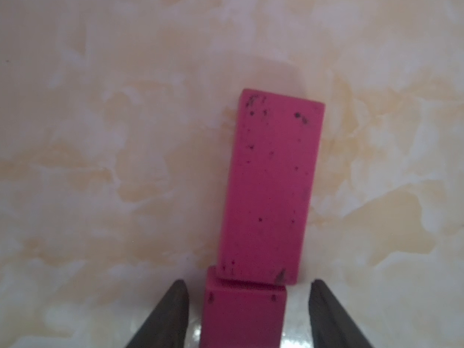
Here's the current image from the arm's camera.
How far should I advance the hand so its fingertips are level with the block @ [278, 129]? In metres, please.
0.012 metres.
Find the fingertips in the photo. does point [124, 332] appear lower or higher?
Lower.
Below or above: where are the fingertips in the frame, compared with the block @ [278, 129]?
Below.
